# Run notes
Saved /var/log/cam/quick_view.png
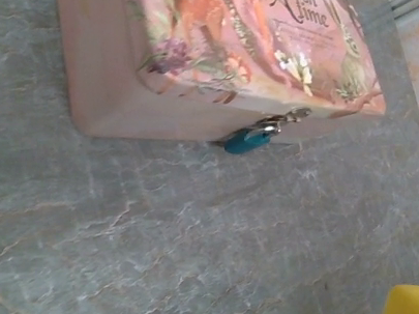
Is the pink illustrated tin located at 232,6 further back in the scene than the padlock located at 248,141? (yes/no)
No
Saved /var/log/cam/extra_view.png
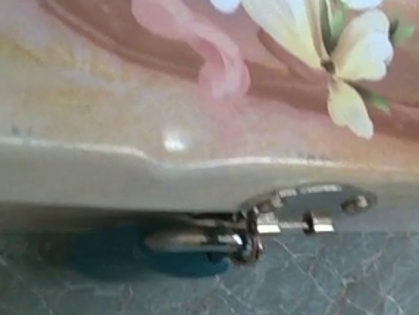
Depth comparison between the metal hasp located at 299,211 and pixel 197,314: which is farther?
Pixel 197,314
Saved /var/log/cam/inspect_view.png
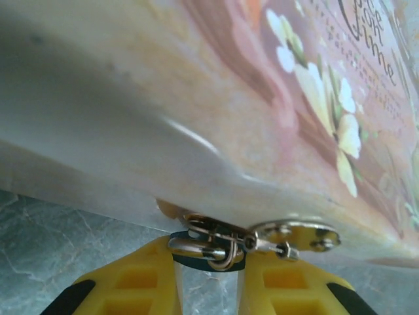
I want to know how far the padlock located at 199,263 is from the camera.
About 7.8 centimeters
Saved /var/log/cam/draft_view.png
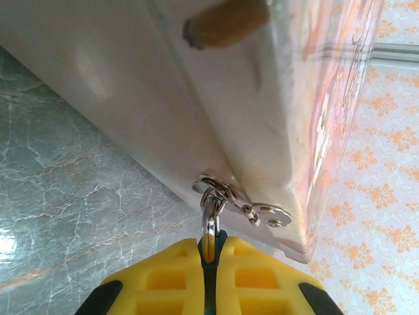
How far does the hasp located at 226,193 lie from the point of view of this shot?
About 9.3 centimeters
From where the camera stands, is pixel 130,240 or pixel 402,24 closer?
Pixel 130,240
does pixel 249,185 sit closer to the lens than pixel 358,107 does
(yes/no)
Yes
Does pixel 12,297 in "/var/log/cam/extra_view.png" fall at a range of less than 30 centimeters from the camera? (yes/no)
Yes
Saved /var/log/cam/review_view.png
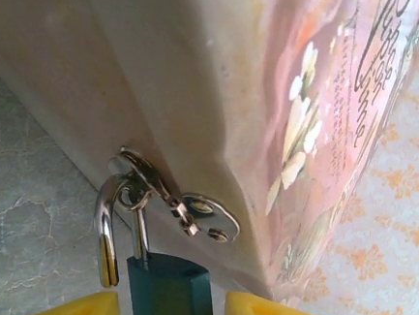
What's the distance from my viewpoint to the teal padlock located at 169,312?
About 8.7 centimeters
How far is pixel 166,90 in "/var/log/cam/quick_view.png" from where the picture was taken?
About 18.9 centimeters
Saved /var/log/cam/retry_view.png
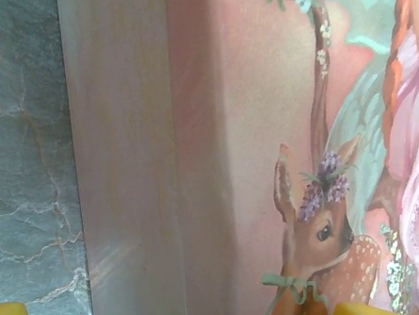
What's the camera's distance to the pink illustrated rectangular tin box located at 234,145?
About 6.5 centimeters
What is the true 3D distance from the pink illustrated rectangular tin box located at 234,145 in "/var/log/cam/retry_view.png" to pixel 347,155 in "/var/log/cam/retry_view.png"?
About 3.9 centimeters
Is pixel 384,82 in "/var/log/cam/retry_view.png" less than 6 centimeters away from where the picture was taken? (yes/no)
No
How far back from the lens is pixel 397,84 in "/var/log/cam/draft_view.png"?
About 61.9 centimeters
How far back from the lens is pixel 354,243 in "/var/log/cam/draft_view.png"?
About 57.9 centimeters
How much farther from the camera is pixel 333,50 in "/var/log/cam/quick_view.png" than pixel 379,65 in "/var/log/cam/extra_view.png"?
22.3 centimeters
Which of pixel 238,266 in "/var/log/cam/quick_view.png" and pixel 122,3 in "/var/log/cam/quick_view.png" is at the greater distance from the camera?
Pixel 238,266 in "/var/log/cam/quick_view.png"
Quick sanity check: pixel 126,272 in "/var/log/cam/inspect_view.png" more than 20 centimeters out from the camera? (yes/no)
No
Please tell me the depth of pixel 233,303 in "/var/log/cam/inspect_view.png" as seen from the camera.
About 17.9 centimeters
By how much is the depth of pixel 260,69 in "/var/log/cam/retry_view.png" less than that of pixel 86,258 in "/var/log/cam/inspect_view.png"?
5.5 centimeters
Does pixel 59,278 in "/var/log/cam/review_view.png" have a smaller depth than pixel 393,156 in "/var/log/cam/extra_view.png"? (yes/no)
No
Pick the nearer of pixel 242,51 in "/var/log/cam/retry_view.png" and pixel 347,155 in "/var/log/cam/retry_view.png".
Pixel 242,51 in "/var/log/cam/retry_view.png"
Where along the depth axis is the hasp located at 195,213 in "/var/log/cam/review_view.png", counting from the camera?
About 8.9 centimeters
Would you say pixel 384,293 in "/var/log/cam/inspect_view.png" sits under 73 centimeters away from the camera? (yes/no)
Yes
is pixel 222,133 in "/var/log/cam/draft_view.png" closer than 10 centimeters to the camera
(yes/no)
Yes
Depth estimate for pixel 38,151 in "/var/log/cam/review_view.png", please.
About 13.0 centimeters
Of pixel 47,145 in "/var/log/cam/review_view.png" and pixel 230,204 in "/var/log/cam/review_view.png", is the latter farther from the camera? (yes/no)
No
